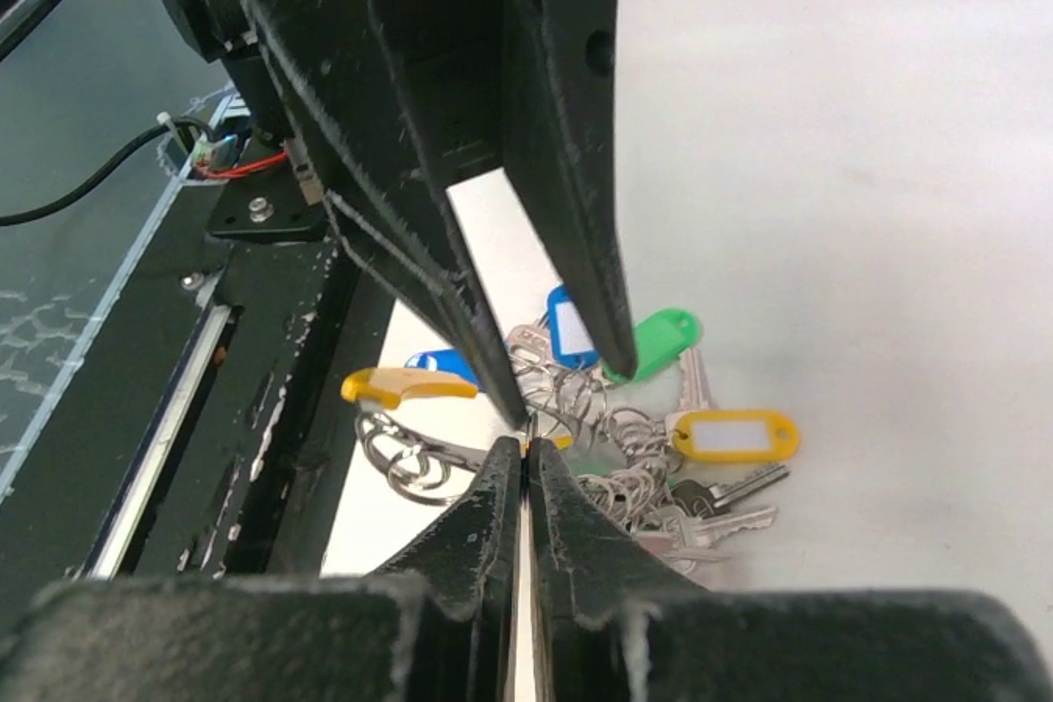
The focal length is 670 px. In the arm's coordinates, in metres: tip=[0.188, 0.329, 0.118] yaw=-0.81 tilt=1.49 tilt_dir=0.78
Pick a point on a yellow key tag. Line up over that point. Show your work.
Yellow key tag: pixel (718, 436)
Spot straight below the gripper: (582, 597)
Offset right in the picture ≈ 0.057 m
Offset up in the picture ≈ 0.061 m
Picture right, in the arm's axes = (cos(yaw), sin(yaw)) = (cos(-0.81), sin(-0.81)) = (0.689, -0.724)
Picture up, in the arm's axes = (-sin(yaw), cos(yaw)) = (0.724, 0.689)
Move = offset right × picture right + offset up × picture up = 0.057 × (0.689, -0.724) + 0.061 × (0.724, 0.689) = (0.083, 0.001) m
Target = tip + move = (0.188, 0.329) + (0.083, 0.001) = (0.271, 0.330) m
Distance to move = √(0.083² + 0.001²) = 0.083 m
Lined up before the move (within 0.02 m)? 0.083 ≥ 0.02, so no
